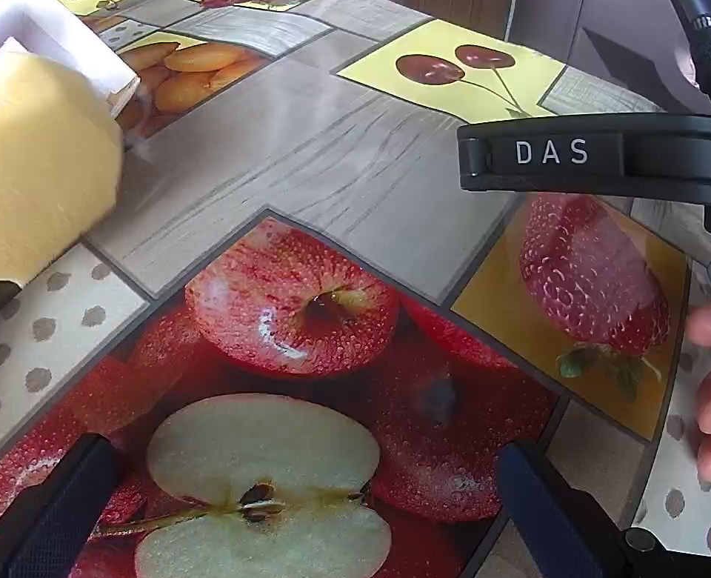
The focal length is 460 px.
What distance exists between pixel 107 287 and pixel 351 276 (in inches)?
3.25

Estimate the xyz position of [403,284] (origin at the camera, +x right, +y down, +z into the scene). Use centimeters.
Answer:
(1.5, -0.2, 14.6)

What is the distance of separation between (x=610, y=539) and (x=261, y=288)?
117 millimetres

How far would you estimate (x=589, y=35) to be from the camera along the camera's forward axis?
0.425 metres

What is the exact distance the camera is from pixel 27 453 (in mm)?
99

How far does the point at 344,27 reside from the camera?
272mm

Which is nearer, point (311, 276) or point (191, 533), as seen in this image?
point (191, 533)

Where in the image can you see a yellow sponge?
(4,171)

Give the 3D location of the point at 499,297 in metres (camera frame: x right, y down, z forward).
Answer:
(0.048, 0.002, 0.147)

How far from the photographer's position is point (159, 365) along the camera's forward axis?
121 mm

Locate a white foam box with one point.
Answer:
[45,23]

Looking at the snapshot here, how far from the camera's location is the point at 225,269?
14.5cm

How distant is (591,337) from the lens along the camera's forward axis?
0.459 ft

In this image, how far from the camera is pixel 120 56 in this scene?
252 mm

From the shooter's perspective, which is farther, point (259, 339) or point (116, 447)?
point (259, 339)

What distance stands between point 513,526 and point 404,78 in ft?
0.724

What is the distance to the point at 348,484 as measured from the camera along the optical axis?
0.349ft

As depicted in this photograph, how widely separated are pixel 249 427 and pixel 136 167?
13.1 centimetres

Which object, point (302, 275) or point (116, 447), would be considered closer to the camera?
point (116, 447)
